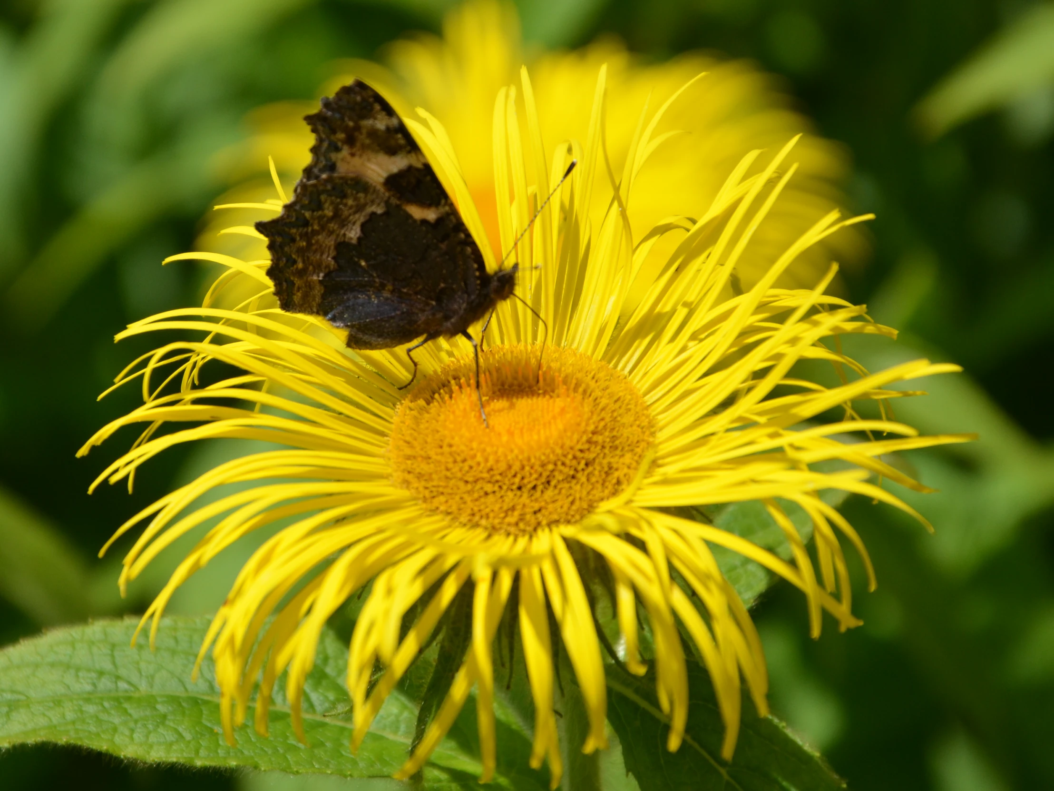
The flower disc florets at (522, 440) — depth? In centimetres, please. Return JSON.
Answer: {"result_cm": 14.8}
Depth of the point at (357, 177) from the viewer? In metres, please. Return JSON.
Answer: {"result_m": 0.163}
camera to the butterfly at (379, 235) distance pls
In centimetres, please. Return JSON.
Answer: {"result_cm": 16.6}
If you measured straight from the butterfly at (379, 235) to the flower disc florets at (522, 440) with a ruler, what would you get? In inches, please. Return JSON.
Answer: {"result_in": 1.2}
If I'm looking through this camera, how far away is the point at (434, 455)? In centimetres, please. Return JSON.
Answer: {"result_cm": 15.1}
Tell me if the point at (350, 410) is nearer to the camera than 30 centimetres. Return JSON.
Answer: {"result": true}
